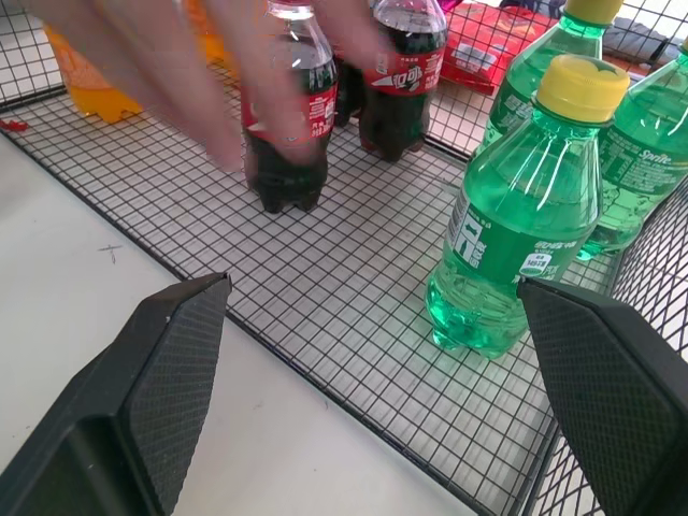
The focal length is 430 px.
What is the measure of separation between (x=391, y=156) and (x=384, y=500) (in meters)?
0.273

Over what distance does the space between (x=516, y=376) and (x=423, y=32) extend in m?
0.249

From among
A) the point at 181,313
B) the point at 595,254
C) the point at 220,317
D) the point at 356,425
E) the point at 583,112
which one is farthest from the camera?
the point at 595,254

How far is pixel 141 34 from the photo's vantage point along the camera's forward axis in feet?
0.426

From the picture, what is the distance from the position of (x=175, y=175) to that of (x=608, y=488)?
0.336m

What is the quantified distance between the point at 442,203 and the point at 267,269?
0.156 m

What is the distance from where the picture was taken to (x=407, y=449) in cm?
21.0

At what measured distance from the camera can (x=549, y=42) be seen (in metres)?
0.262

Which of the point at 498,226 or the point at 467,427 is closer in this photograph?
the point at 498,226

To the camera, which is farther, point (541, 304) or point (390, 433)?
point (390, 433)

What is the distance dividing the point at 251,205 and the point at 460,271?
0.562ft

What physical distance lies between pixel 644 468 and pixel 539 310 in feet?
0.126

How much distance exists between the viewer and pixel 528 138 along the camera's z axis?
0.572 ft

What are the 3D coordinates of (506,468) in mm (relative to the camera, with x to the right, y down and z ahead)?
(82, 104, 208)

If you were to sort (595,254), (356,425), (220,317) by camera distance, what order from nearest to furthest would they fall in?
(220,317)
(356,425)
(595,254)

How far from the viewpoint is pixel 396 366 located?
24.1 centimetres

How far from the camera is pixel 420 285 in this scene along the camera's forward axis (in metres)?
0.284

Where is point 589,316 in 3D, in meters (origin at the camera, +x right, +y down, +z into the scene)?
(0.044, 0.010, 0.074)

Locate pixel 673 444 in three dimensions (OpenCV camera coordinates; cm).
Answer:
(4.8, 2.7, 6.0)

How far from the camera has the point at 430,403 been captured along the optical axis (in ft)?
0.750

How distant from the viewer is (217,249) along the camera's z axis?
0.287 metres

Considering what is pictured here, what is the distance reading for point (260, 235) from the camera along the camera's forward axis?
300 millimetres

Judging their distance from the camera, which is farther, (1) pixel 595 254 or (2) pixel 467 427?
(1) pixel 595 254
